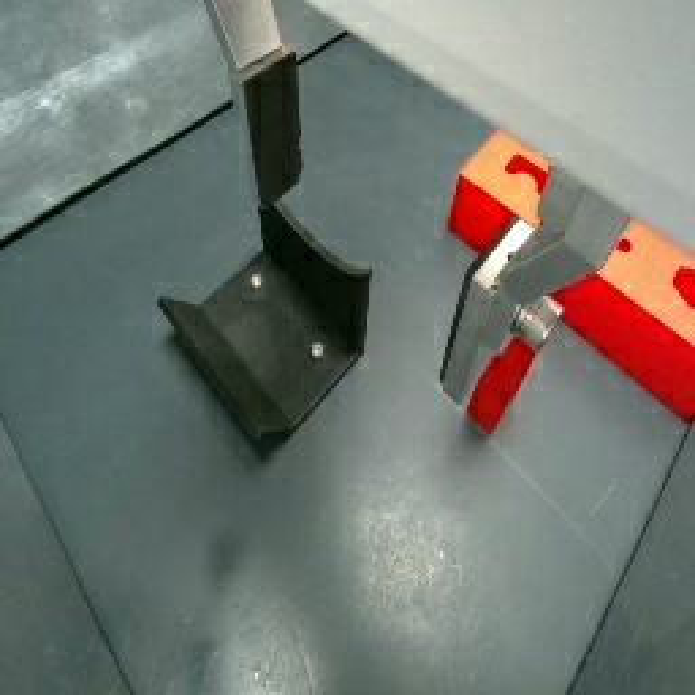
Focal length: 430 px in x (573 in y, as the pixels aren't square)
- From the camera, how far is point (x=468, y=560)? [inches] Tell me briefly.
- Depth: 10.9in.
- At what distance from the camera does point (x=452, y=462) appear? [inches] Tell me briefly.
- 12.1in, roughly.
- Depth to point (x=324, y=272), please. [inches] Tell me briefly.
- Close to 12.6in.
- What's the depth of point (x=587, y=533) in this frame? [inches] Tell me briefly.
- I'd estimate 11.3in.
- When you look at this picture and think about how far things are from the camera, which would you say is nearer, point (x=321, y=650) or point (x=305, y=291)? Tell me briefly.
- Point (x=321, y=650) is closest.
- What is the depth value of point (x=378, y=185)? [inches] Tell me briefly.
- The depth is 17.2in.
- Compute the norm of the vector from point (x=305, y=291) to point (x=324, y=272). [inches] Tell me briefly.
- Somewhere around 1.7in.
